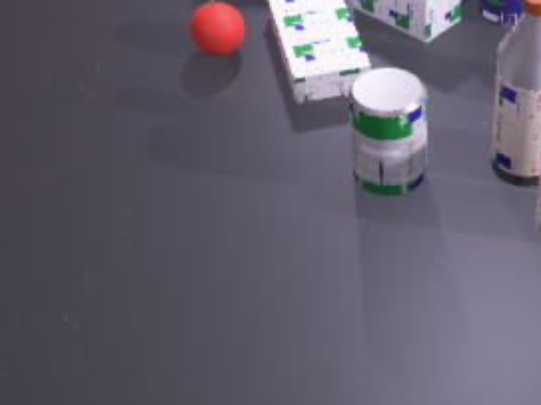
camera-to-point (272, 14) distance: 119 centimetres
point (506, 76) distance from viewpoint: 91 centimetres
point (440, 10) distance to camera: 116 centimetres
closer to viewer point (312, 34) vs point (350, 208): Point (350, 208)
point (302, 78) range from camera: 109 centimetres
distance camera to point (410, 170): 97 centimetres
